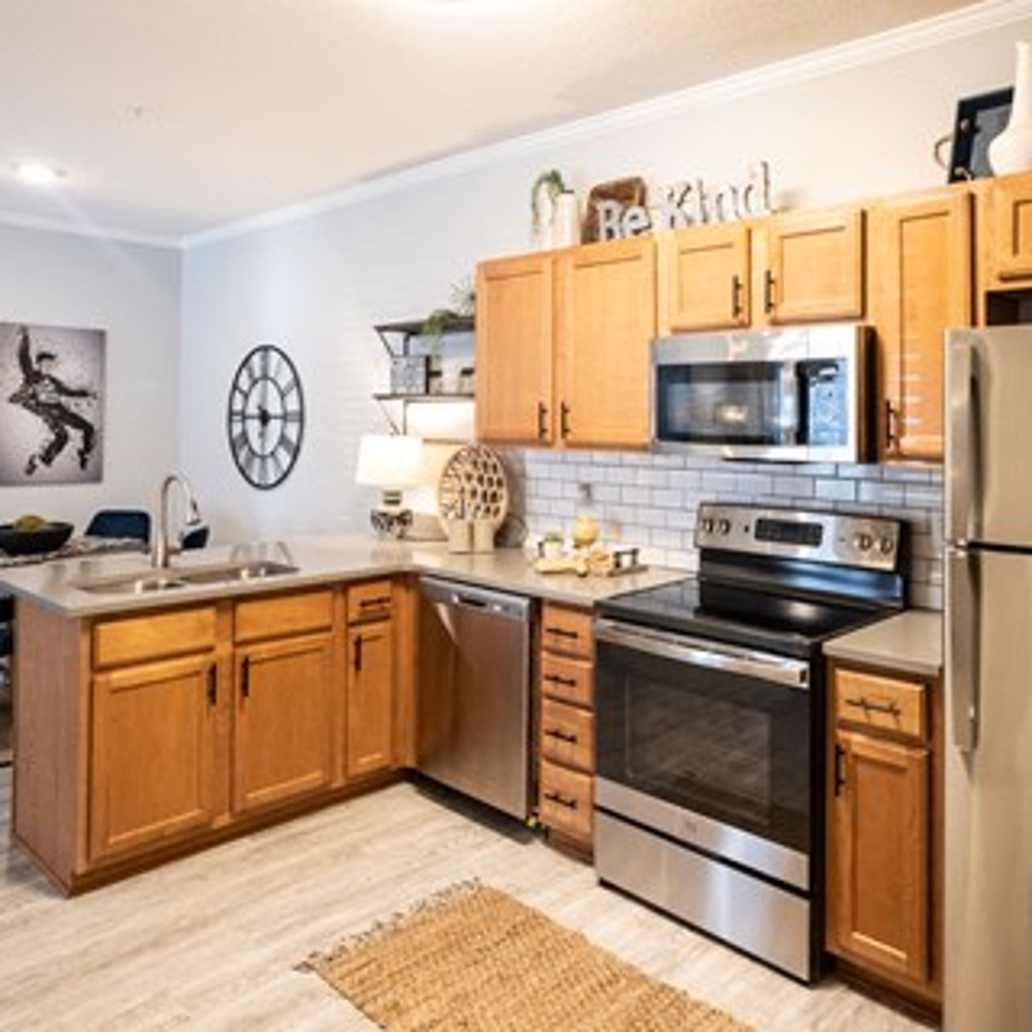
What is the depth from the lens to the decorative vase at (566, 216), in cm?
363.3
